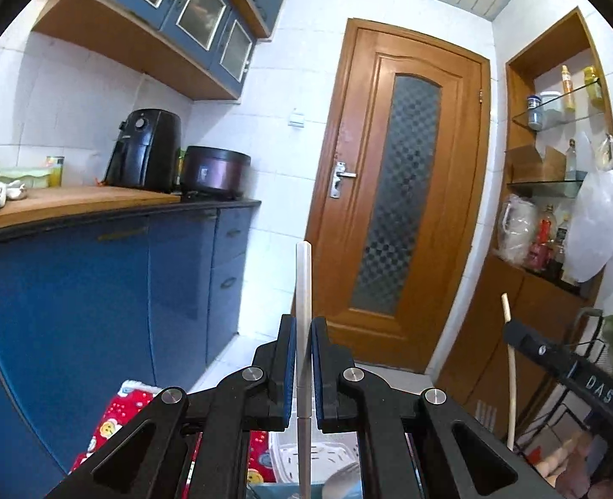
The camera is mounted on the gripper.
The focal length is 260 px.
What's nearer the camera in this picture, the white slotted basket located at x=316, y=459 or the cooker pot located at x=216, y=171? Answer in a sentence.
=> In the depth comparison of the white slotted basket located at x=316, y=459 and the cooker pot located at x=216, y=171, the closer one is the white slotted basket.
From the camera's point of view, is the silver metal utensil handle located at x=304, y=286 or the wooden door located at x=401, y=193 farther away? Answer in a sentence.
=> Of the wooden door located at x=401, y=193 and the silver metal utensil handle located at x=304, y=286, the one farther from the camera is the wooden door.
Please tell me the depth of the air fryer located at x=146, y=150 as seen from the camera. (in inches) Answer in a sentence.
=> In camera coordinates, the air fryer located at x=146, y=150 has a depth of 26.4 in.
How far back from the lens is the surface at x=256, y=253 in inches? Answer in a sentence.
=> Looking through the camera, the surface at x=256, y=253 is about 53.9 in away.
